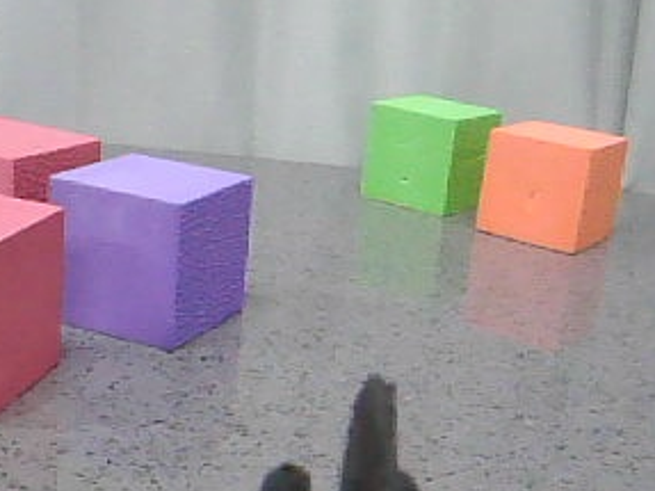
Q: Verify: the spot at pixel <62, 10> has smaller depth from the camera than the spot at pixel <138, 190>.
A: No
Q: Which of these two is further from the camera: the spot at pixel <183, 487>, the spot at pixel <644, 425>?
A: spot at pixel <644, 425>
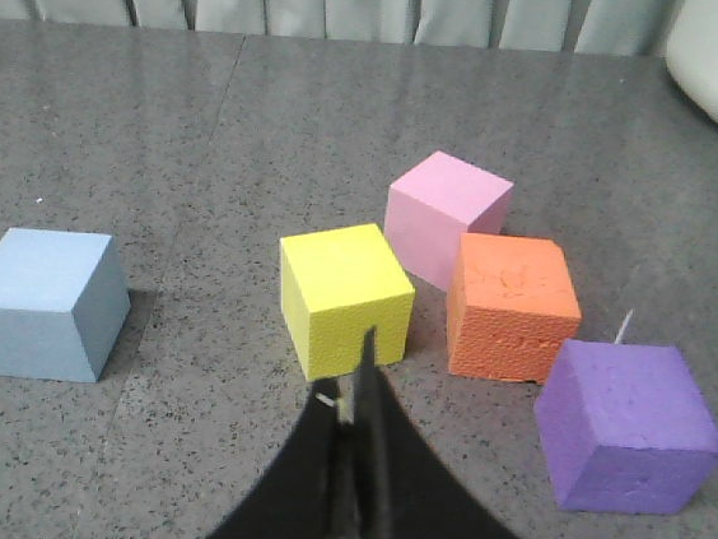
Q: Verify: the spot at pixel <564, 328> has smaller depth from the camera than the spot at pixel <684, 454>.
A: No
Q: Which of these two is further from the camera: the spot at pixel <248, 153>, the spot at pixel <572, 538>?
A: spot at pixel <248, 153>
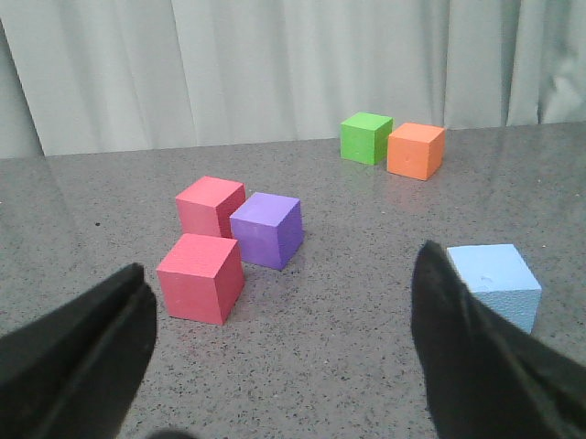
Q: Verify: the spot at pixel <282, 126> has smaller depth from the camera than the spot at pixel <166, 335>.
A: No
Q: Which of these two is further from the camera: the spot at pixel <319, 72>, the spot at pixel <167, 231>?
A: spot at pixel <319, 72>
